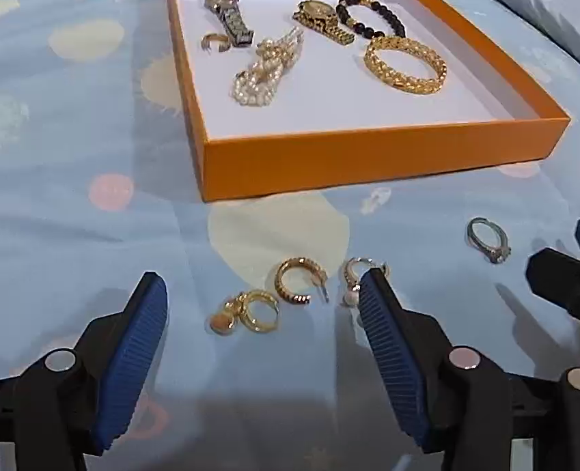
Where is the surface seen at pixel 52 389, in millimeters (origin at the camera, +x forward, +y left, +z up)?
(67, 44, -31)

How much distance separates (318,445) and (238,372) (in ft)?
0.11

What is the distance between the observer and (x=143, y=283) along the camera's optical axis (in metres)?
0.11

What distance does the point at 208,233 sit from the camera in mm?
157

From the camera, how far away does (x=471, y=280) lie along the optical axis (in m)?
0.16

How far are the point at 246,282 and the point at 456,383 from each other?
3.45 inches

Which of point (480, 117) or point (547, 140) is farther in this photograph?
point (480, 117)

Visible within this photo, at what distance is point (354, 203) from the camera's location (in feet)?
0.58

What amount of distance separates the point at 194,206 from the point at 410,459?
12.2cm

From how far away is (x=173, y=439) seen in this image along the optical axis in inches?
4.44

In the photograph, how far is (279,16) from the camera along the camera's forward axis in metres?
0.27

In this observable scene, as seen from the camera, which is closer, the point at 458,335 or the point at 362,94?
the point at 458,335

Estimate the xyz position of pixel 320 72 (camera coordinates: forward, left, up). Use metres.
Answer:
(0.232, -0.019, 0.094)

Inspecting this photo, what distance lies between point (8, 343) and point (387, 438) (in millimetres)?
127

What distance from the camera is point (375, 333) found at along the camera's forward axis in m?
0.11

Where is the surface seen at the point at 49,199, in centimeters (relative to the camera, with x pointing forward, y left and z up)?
(15.2, 9.8, 1.2)

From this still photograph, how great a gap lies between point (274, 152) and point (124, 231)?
0.06 m

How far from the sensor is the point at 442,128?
16.7cm

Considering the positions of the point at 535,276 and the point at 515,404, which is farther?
the point at 535,276

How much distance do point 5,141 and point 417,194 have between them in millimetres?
196

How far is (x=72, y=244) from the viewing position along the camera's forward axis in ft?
0.47

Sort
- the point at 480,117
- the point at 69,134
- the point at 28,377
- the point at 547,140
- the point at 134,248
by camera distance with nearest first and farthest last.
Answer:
the point at 28,377 < the point at 134,248 < the point at 69,134 < the point at 547,140 < the point at 480,117

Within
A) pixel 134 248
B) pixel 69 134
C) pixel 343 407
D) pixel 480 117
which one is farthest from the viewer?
pixel 480 117
